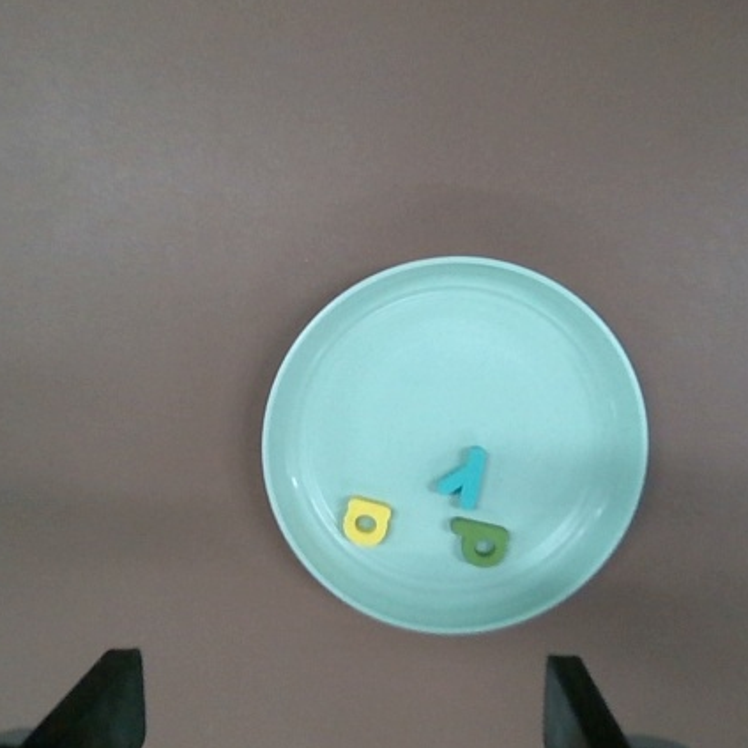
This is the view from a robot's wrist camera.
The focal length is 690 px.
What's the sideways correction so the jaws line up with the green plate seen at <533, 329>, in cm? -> Seen from the wrist camera, the green plate seen at <533, 329> is offset from the fingertips by 8.5cm right.
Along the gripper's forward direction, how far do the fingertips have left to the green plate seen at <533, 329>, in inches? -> The axial distance from the jaws to the green plate seen at <533, 329> is 8.0in.
